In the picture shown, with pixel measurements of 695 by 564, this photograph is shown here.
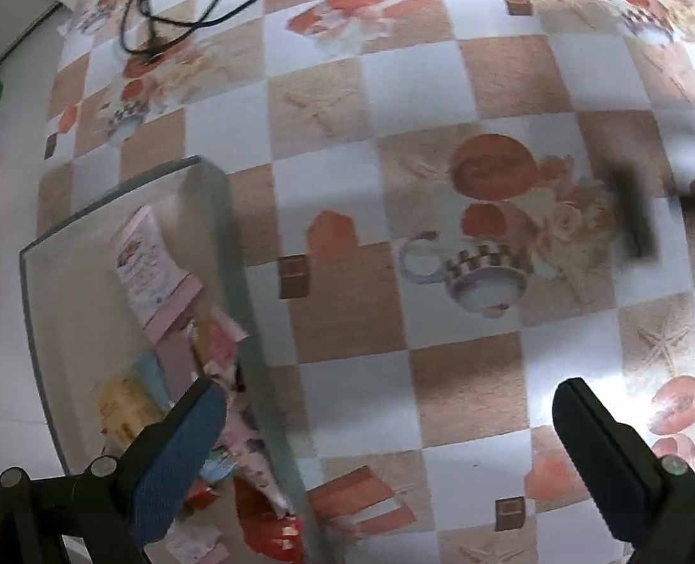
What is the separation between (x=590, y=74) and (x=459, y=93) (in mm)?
92

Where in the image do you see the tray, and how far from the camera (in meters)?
[226,245], 0.225 meters

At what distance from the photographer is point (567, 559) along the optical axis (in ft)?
0.585

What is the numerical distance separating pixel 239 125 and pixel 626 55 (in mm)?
269

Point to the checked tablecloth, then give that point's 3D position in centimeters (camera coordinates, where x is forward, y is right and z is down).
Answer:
[461,106], at (20.5, 6.5, -10.3)

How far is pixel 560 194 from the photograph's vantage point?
0.633ft

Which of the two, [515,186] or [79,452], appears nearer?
[515,186]

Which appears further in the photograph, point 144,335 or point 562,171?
point 144,335

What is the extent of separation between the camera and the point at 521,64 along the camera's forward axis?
197mm

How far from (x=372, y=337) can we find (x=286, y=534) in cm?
12.4

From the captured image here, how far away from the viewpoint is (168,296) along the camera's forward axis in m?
0.219

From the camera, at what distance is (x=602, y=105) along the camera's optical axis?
0.187m

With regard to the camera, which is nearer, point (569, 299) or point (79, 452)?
point (569, 299)

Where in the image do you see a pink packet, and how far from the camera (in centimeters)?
(147, 260), 22.1 centimeters

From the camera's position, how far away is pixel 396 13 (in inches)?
8.38

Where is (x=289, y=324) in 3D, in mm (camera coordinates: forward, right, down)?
(222, -34, 24)

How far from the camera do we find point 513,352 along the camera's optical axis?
0.197m

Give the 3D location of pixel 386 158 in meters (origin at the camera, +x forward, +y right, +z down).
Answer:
(0.213, 0.021, -0.070)

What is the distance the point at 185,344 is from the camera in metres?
0.221

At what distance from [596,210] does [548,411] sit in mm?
120
